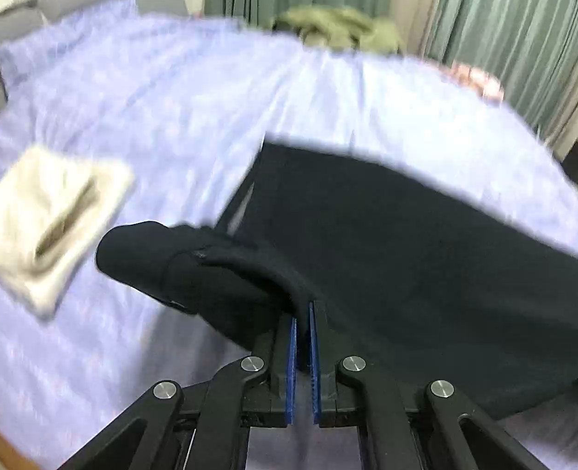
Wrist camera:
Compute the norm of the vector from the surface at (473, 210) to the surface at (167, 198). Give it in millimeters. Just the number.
478

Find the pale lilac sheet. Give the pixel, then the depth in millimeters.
(167, 108), 502 mm

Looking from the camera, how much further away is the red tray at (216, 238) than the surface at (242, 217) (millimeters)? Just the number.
Red tray not visible

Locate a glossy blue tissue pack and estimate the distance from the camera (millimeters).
No glossy blue tissue pack in view

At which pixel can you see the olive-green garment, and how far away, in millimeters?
(338, 27), 924 mm

